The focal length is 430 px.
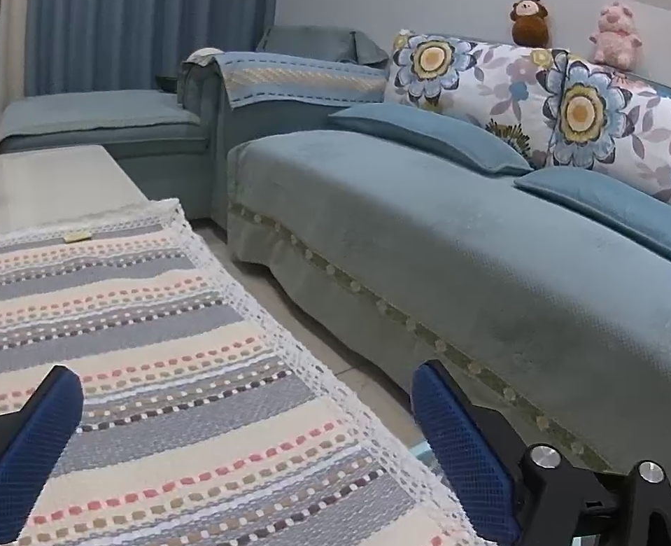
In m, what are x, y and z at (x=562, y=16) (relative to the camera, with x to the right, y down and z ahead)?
(0.876, -0.879, 1.194)

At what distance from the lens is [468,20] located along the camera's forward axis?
1490mm

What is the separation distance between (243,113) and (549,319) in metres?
1.024

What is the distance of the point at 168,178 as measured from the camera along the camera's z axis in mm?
1357

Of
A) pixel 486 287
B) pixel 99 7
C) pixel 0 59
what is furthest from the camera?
pixel 99 7

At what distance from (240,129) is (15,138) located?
0.695 metres

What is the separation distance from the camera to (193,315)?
41.4cm

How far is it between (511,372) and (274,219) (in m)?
0.742

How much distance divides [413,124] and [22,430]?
126.3cm

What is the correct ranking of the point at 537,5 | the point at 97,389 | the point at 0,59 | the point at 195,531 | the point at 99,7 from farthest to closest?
the point at 99,7 > the point at 0,59 > the point at 537,5 > the point at 97,389 > the point at 195,531

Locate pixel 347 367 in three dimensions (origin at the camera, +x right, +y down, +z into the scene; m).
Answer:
(0.032, 0.224, 1.010)

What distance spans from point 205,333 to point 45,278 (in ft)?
0.697

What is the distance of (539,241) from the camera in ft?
2.409

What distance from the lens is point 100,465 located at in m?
0.239

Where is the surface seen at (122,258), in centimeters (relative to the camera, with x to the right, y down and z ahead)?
(-26.3, -1.6, 49.1)

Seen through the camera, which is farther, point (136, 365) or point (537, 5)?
point (537, 5)

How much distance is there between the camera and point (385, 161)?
104.3 centimetres

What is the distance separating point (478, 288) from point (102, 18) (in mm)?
2236

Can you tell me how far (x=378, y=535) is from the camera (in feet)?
0.782

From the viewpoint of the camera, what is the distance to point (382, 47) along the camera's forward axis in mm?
1858

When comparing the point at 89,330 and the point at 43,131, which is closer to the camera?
the point at 89,330

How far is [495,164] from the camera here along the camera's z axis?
3.491ft

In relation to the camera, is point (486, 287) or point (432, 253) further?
point (432, 253)
